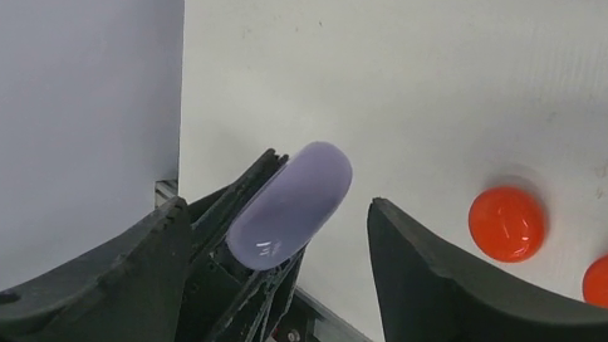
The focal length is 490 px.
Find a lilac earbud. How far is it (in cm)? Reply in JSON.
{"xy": [287, 213], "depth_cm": 15.8}
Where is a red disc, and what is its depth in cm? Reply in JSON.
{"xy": [506, 216], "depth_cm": 30.6}
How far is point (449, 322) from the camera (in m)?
0.078
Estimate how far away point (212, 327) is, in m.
0.175
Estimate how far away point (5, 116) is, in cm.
65.6
